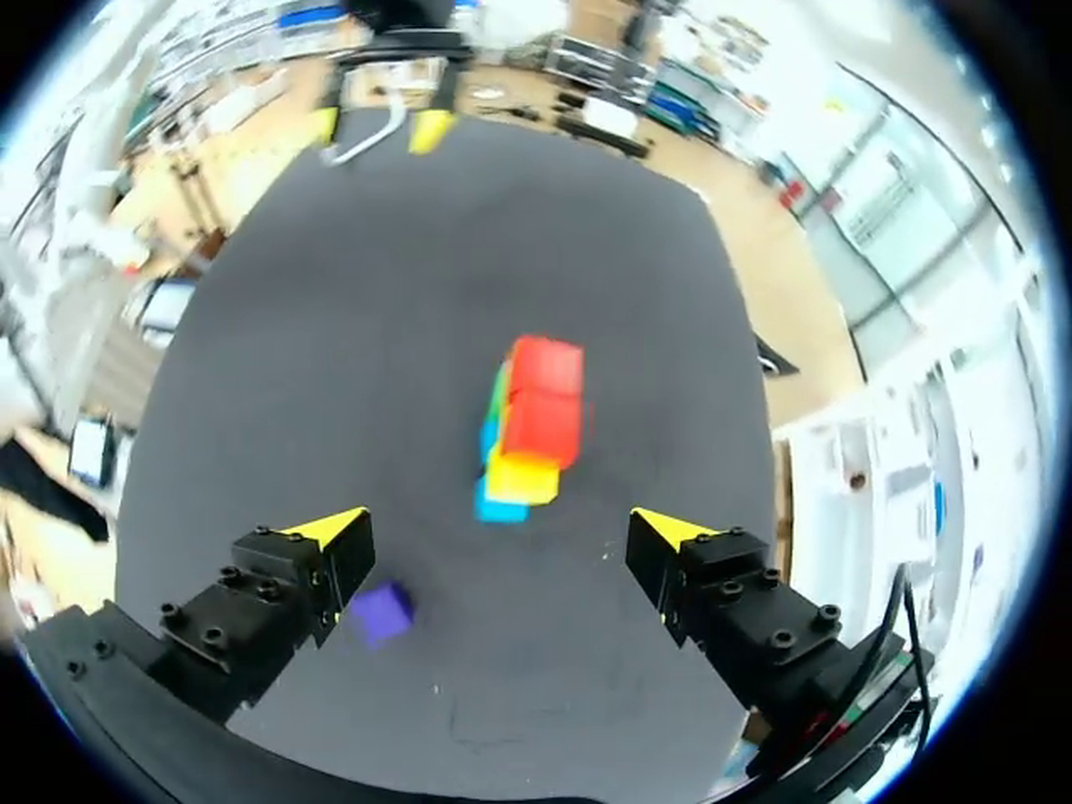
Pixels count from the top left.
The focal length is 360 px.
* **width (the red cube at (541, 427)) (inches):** 1.3
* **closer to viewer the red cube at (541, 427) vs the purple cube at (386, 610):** red cube
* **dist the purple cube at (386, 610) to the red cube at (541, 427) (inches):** 6.0
